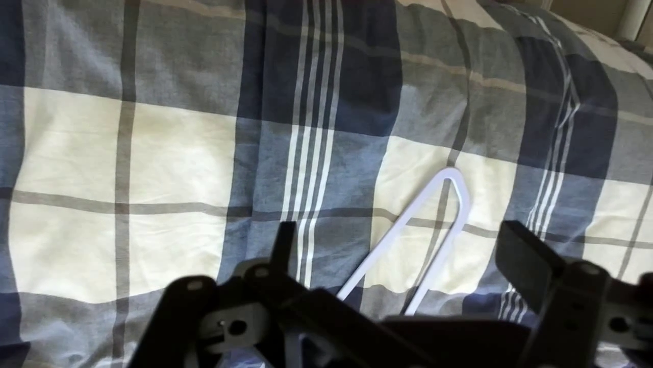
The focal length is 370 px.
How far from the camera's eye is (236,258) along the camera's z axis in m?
0.332

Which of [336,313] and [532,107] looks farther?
[532,107]

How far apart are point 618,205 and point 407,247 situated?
0.961 ft

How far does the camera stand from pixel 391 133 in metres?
0.340

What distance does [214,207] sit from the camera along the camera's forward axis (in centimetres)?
30.7

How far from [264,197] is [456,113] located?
0.198 m

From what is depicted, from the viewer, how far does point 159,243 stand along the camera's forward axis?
0.302m

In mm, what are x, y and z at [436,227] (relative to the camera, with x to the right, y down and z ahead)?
(112, 44, 389)

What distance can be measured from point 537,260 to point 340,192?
0.731 feet

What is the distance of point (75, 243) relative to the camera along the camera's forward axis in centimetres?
28.1

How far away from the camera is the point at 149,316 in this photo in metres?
0.326

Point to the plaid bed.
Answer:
(173, 163)

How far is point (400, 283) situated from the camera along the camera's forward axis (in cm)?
40.3

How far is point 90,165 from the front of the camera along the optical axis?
27.1 centimetres

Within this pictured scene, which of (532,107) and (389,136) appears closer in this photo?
(389,136)

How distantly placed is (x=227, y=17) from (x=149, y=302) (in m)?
0.242

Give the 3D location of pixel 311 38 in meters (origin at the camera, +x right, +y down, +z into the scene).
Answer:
(-0.014, -0.120, 0.304)

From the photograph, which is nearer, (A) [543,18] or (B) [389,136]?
(B) [389,136]

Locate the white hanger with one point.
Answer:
(391,236)
